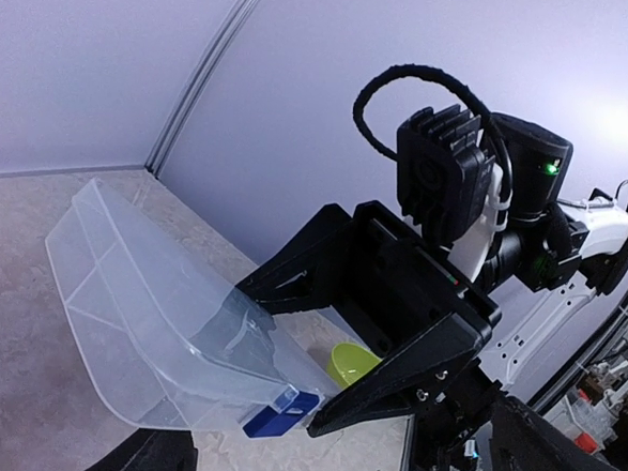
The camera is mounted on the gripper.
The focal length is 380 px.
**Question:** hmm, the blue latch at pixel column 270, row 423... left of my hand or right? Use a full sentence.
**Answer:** For alignment with the blue latch at pixel column 270, row 423, the direction of travel is left.

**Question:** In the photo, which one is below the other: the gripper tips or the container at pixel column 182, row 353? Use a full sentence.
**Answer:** In the photo, the gripper tips are below the container at pixel column 182, row 353.

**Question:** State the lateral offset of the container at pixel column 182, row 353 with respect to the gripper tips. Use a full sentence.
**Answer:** The left/right gap between the gripper fingers and the container at pixel column 182, row 353 measures 2.8 cm to the left.

